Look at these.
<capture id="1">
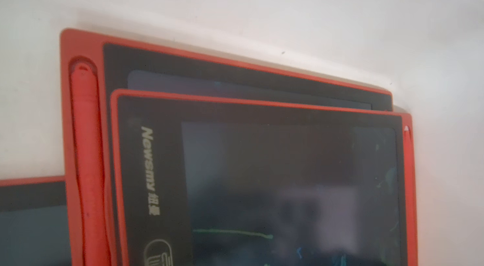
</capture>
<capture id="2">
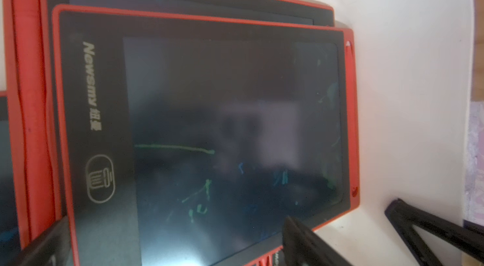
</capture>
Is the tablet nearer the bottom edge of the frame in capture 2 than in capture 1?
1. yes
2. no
2
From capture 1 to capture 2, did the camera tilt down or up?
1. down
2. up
1
